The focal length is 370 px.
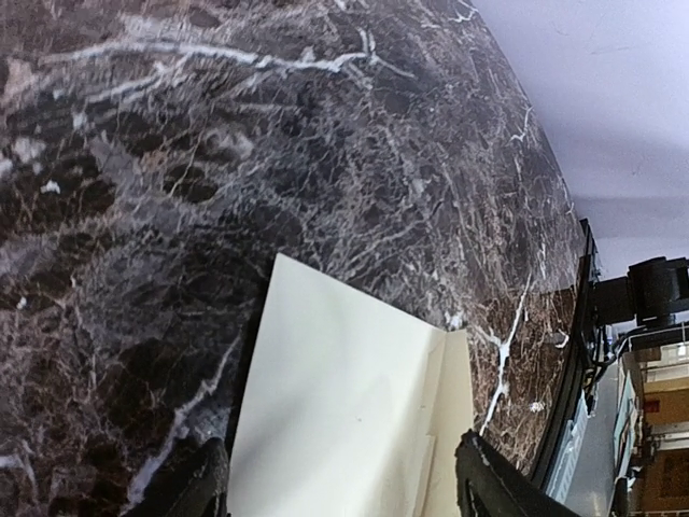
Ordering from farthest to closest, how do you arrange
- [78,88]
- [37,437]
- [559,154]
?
[559,154]
[78,88]
[37,437]

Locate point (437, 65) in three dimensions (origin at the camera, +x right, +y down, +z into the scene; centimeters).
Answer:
(8.7, -16.5, 27.5)

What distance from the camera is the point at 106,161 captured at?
0.329 feet

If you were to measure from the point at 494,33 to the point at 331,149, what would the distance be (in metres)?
0.518

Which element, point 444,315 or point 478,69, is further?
point 478,69

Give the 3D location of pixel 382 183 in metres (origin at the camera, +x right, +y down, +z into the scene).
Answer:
(0.024, -0.039, 0.186)

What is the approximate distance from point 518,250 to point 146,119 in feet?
0.945

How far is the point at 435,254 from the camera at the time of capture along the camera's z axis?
8.02 inches

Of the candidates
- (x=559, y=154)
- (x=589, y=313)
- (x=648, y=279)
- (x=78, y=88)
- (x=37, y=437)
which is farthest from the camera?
(x=559, y=154)

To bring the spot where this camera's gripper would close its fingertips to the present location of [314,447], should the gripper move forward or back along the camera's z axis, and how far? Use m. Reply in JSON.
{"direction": "forward", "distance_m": 0.034}

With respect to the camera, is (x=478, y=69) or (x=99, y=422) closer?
(x=99, y=422)

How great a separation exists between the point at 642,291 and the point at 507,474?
44.8 centimetres

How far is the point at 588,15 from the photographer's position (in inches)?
15.63

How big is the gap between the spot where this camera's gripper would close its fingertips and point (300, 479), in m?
0.040

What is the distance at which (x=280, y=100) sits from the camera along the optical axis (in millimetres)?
154

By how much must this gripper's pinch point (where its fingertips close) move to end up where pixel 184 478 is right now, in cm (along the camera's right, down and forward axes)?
(-3.6, -0.5, -2.4)

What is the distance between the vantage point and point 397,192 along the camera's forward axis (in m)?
0.193

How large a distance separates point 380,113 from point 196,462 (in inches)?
7.55

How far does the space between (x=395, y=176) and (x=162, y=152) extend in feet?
0.404

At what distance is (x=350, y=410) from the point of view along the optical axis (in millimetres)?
140

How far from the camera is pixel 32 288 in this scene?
0.079 metres

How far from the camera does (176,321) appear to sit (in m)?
0.106

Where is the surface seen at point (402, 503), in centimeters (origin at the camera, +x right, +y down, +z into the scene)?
(3.2, 11.5, 14.7)

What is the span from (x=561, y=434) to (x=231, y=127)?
391mm

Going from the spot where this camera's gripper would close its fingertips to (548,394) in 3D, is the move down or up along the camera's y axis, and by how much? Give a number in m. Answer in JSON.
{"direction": "down", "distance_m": 0.070}

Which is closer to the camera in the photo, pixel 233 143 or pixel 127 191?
pixel 127 191

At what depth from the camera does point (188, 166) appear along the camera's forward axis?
0.393 ft
